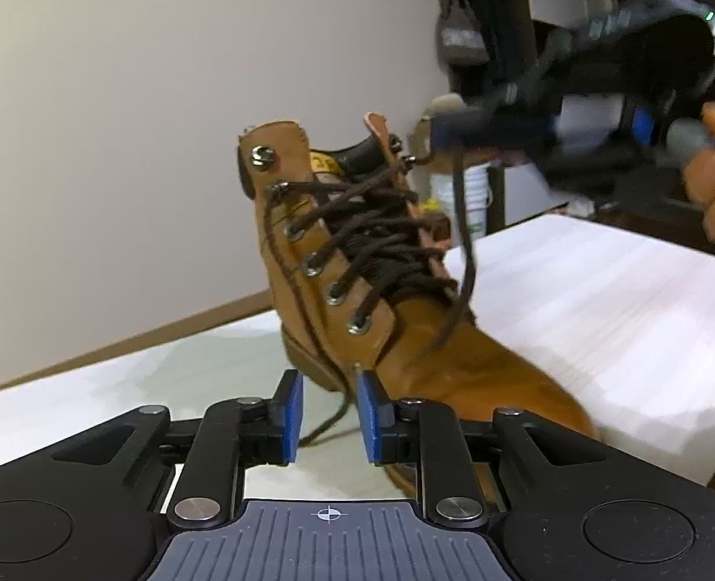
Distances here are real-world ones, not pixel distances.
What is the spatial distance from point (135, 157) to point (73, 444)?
5.417 feet

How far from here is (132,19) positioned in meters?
1.243

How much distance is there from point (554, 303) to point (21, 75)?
1.693 m

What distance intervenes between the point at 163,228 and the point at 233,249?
1.044 ft

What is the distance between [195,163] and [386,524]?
5.677 feet

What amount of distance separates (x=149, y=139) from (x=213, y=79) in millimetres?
338

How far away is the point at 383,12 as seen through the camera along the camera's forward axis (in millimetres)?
1817

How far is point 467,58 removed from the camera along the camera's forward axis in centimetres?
205.6

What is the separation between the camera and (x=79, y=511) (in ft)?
0.178

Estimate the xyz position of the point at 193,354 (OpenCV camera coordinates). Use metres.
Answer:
(-0.155, 0.062, 0.402)

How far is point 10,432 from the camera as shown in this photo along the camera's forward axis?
29.4cm

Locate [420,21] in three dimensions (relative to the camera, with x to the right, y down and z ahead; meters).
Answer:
(0.338, -1.352, 1.952)

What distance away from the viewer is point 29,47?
1.065 meters

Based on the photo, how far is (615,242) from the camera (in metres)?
0.554

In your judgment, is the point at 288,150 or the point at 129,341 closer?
the point at 288,150

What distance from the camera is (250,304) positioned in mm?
1950

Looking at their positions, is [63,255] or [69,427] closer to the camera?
[69,427]

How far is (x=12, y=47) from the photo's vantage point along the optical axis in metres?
1.028

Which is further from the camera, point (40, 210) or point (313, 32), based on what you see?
point (313, 32)

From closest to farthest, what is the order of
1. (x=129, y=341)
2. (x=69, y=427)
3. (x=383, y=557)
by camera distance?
(x=383, y=557) < (x=69, y=427) < (x=129, y=341)

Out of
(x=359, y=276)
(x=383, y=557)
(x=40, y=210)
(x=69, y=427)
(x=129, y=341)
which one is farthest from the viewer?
(x=129, y=341)

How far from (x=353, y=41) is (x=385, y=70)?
8.88 inches

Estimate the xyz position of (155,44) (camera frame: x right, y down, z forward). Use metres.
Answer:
(-0.727, -0.898, 1.331)
